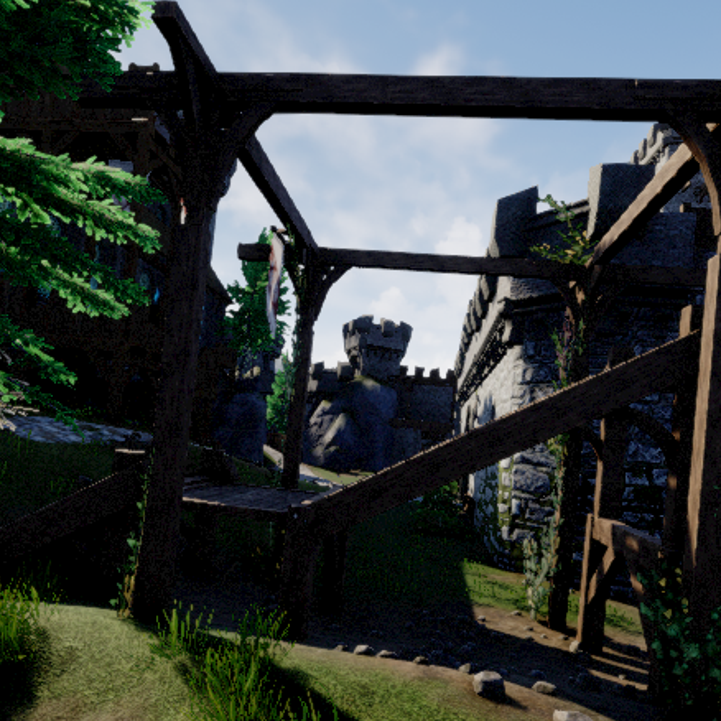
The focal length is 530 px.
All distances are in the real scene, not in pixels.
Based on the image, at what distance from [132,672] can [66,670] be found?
591 millimetres

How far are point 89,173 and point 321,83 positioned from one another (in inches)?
131

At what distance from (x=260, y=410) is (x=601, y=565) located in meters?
34.0

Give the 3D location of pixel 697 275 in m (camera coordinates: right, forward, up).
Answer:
(7.09, 11.26, 1.72)

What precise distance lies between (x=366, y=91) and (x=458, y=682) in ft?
21.3

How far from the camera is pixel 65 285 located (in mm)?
5538

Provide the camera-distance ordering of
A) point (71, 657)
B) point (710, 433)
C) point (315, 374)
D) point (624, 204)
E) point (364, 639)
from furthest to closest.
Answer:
point (315, 374)
point (624, 204)
point (364, 639)
point (710, 433)
point (71, 657)

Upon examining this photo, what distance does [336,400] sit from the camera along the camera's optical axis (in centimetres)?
5863

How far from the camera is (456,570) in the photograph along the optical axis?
14928 millimetres

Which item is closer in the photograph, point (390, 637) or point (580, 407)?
point (580, 407)

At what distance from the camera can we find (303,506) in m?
7.10

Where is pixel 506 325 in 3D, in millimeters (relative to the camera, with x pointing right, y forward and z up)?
(4770, 17357, 1055)

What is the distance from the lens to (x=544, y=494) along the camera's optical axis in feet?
50.0

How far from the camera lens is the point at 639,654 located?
923 centimetres

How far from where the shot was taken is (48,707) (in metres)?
4.08

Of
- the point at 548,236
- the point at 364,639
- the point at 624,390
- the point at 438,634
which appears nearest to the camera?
the point at 624,390

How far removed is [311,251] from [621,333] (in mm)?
8803

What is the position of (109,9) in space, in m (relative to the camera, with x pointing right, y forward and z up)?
(-1.81, 4.18, 2.50)

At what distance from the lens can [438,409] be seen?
63.4 metres

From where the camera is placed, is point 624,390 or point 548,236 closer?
point 624,390

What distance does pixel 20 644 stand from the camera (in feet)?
15.4

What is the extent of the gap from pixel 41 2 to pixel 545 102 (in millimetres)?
4850

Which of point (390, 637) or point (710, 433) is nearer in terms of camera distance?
point (710, 433)
